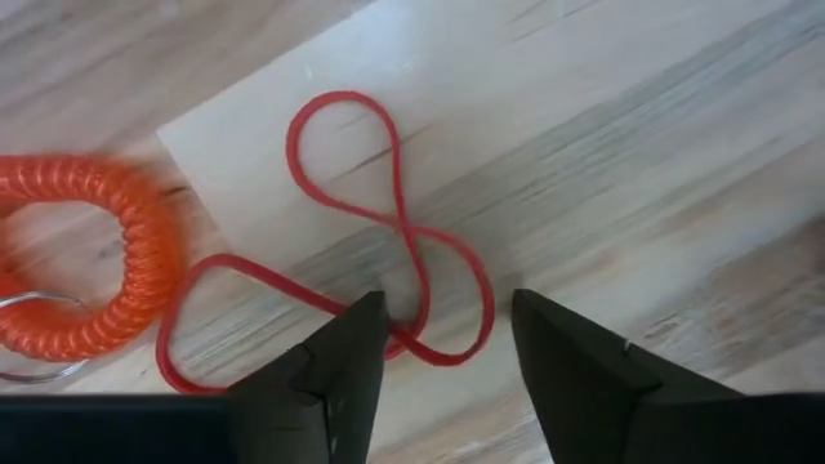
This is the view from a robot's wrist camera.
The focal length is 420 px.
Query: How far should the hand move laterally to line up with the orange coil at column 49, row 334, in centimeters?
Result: 9.7 centimeters to the left to line up with the orange coil at column 49, row 334.
